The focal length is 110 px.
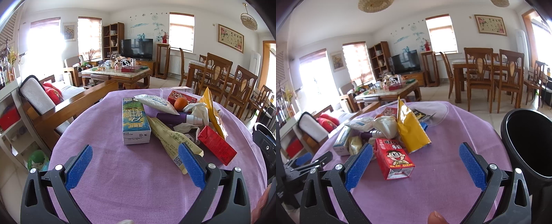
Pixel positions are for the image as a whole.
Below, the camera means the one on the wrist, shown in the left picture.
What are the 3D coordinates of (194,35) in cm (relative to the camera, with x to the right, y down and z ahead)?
(185.9, -250.7, 222.4)

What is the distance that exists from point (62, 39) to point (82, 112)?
123.63 inches

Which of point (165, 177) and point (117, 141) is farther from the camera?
point (117, 141)

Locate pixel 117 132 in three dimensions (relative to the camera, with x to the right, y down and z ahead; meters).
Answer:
(-0.041, 0.038, 0.233)

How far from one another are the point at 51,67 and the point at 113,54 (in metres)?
2.335

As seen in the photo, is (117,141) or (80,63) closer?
(117,141)

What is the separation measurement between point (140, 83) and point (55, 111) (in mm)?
1944

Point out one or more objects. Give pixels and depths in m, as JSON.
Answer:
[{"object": "purple tube", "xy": [172, 118], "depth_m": 0.220}, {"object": "purple cloth", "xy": [120, 172], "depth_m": 0.156}, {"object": "blue-green carton", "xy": [134, 122], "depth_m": 0.199}, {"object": "white plastic bag", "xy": [158, 103], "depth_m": 0.240}, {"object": "cream wrapper", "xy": [172, 139], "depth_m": 0.174}, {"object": "coffee table", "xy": [118, 72], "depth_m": 1.793}]

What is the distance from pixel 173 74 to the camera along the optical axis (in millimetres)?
3196

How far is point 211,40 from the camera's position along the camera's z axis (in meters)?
2.009

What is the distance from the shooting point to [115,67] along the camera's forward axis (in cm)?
206.5

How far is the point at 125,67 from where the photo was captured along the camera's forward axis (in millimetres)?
1775

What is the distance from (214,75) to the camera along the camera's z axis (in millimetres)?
1214

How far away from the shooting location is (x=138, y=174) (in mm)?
154

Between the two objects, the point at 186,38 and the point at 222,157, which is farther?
the point at 186,38

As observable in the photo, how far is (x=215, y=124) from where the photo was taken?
19.6 cm

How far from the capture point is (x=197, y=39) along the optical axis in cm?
226.7

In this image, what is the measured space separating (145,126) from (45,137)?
752 millimetres
